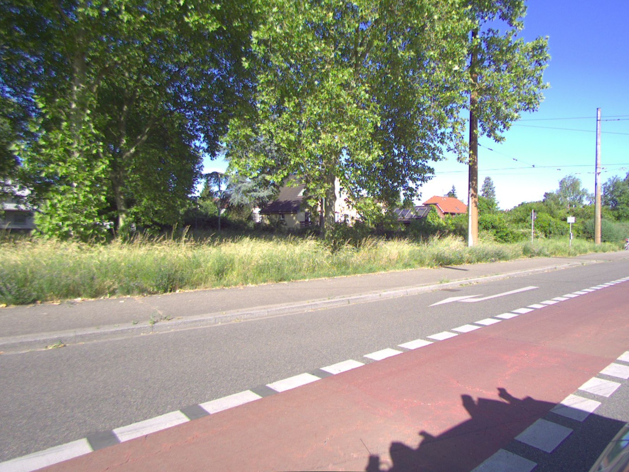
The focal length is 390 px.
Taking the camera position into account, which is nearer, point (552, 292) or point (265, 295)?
point (265, 295)

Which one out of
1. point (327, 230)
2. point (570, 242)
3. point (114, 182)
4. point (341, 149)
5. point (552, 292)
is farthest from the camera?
point (570, 242)

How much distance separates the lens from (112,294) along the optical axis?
796cm

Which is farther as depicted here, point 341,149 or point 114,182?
point 114,182

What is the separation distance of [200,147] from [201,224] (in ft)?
76.1

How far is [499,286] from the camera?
10.6m

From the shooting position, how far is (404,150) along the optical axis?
17571mm

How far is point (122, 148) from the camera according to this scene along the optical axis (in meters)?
19.5

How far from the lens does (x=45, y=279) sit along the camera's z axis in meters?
7.27

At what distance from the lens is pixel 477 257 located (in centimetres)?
1587

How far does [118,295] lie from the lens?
7.95 metres

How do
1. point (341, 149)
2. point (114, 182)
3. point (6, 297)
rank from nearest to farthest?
1. point (6, 297)
2. point (341, 149)
3. point (114, 182)

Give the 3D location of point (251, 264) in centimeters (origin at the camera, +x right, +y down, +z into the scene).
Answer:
(-161, 71, 1005)

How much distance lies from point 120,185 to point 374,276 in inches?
623

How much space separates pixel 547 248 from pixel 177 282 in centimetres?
1948

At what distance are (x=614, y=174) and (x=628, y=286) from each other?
180ft

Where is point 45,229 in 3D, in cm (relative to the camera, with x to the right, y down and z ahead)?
(-811, -20, 1200)

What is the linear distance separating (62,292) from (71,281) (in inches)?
11.2

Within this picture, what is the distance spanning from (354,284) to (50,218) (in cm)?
928

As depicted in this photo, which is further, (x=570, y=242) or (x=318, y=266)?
(x=570, y=242)

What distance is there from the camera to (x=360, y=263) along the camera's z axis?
12.4 m

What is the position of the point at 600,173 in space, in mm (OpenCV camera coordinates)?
(21602, -4526, 28843)

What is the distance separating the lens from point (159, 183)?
66.2ft
